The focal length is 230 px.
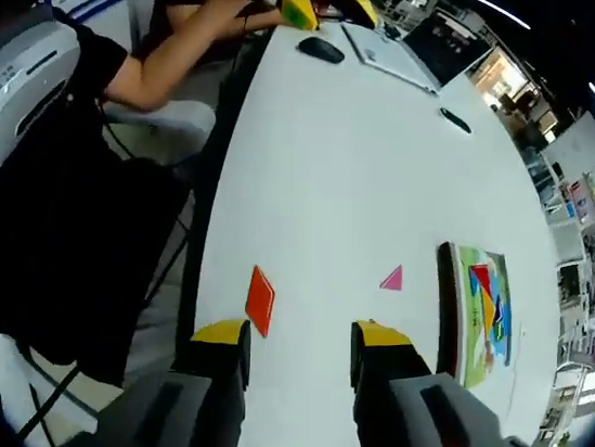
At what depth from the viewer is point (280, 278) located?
0.660ft

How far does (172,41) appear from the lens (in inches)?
9.12

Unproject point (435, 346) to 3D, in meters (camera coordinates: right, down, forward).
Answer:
(0.165, 0.151, 0.212)

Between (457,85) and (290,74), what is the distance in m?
0.869

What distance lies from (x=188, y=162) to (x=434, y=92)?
640 millimetres

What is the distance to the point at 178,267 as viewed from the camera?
24.5cm

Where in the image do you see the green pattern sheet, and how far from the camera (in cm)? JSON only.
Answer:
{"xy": [479, 313], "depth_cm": 21.9}

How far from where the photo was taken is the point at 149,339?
19.9 centimetres

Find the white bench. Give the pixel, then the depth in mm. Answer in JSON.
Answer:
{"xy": [362, 150], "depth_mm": 294}

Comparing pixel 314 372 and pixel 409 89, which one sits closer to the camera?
pixel 314 372

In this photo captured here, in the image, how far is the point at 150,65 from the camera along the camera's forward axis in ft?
0.795

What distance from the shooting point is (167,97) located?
0.309 m

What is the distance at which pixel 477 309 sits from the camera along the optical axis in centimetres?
21.9

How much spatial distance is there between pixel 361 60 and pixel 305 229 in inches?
18.83

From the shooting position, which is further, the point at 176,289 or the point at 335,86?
the point at 335,86

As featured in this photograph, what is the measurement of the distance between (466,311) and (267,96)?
0.397 metres

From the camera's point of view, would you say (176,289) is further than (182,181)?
No

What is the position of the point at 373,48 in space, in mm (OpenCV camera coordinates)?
(214, -493, 482)

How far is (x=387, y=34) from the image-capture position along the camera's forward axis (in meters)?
0.689
